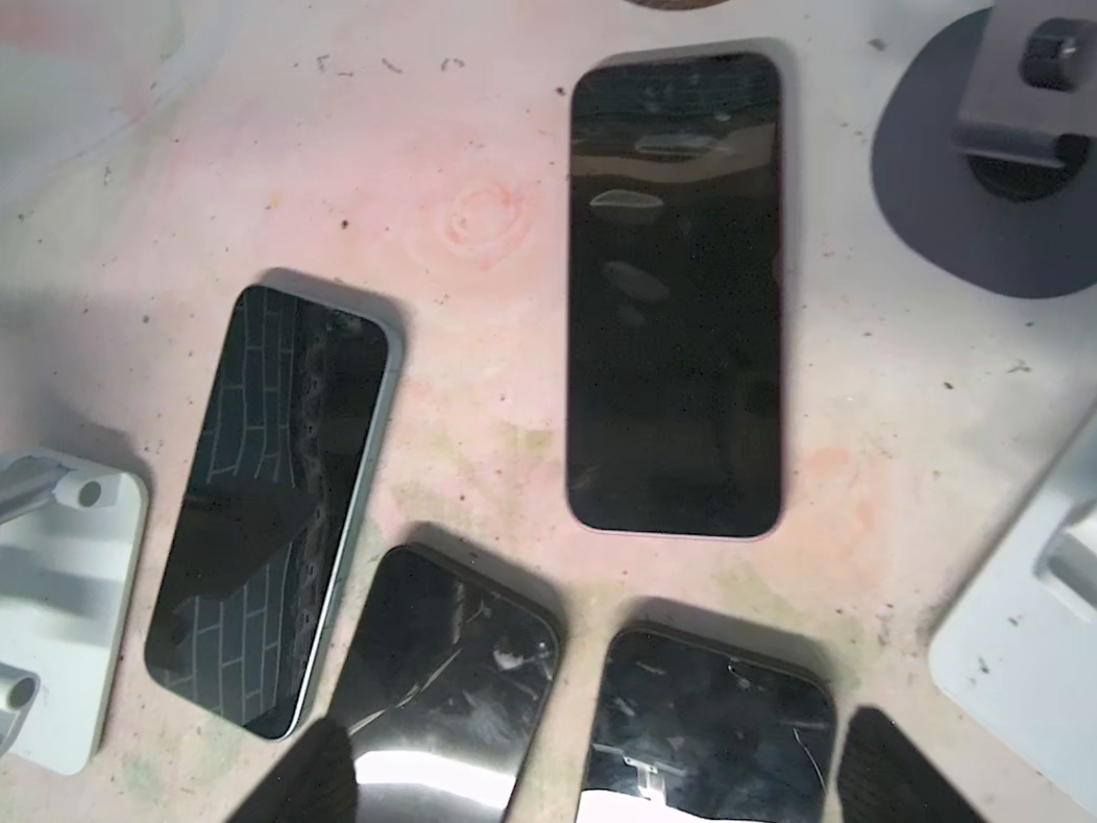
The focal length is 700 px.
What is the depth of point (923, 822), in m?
0.073
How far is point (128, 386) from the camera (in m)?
0.291
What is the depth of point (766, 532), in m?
0.218
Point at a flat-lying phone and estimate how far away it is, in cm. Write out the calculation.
Position in the image: (711, 732)
Edge pixels: (584, 781), (820, 822)
Size in pixels = √((820 − 584)² + (822 − 781)²) = 240 px
Actual size ≈ 7.1 cm
Depth = focal length × actual size ÷ size in pixels = 700 × 7.1 ÷ 240 = 20.7 cm
